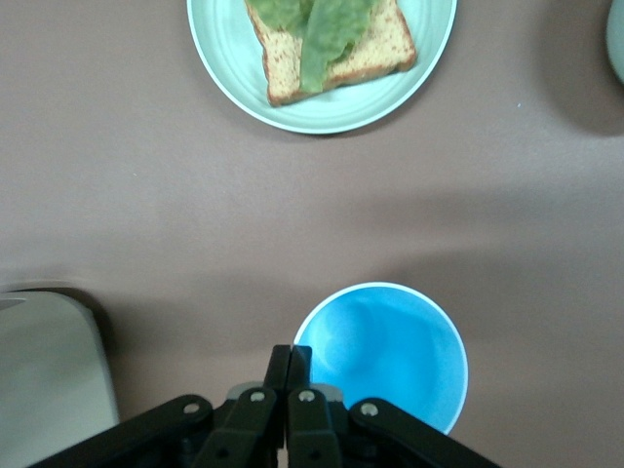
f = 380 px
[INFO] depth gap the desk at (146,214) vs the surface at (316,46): 65 mm
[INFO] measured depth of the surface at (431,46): 281 mm
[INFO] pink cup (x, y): pink cup not visible
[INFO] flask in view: no
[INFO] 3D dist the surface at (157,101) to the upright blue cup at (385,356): 272 mm
